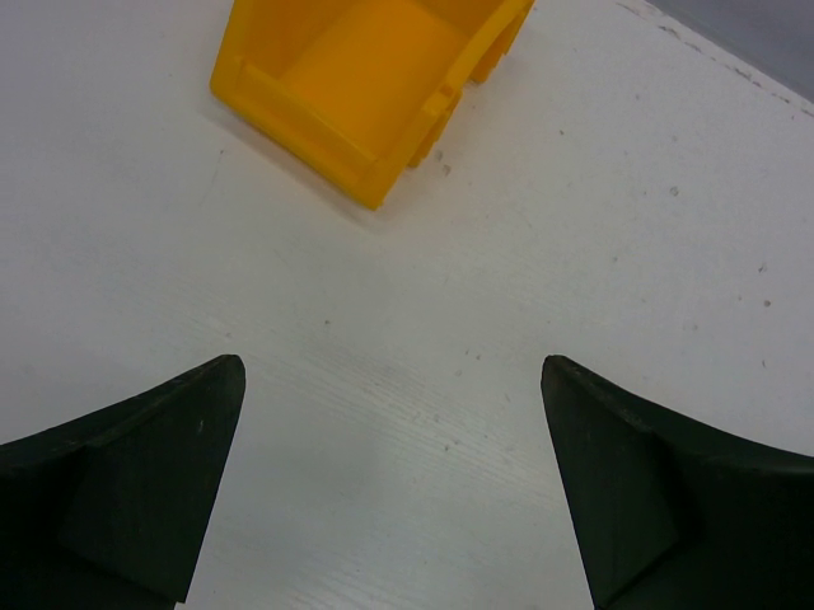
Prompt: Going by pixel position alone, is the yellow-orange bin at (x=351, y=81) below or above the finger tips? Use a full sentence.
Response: In the photo, the yellow-orange bin at (x=351, y=81) is above the finger tips.

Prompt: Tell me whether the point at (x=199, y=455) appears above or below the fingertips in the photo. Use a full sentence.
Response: The point at (x=199, y=455) appears below the fingertips in the photo.

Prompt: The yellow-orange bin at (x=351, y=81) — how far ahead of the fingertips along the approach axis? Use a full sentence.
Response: The fingertips would come level with the yellow-orange bin after a forward move of 25.8 cm.

